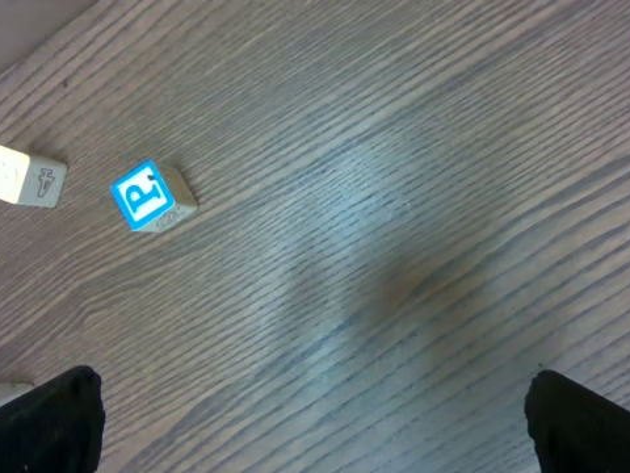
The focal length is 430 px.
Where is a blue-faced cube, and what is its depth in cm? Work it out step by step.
Pixel: (151, 192)
Edges: (124, 214), (183, 180)
Size in pixels = √((183 - 124)² + (214 - 180)²) = 68 px
True size ≈ 3.8 cm
Distance from the camera = focal length × true size / size in pixels = 430 × 3.8 / 68 = 24.0 cm
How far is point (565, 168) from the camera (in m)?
0.229
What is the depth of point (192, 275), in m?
0.261
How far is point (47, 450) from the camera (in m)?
0.076
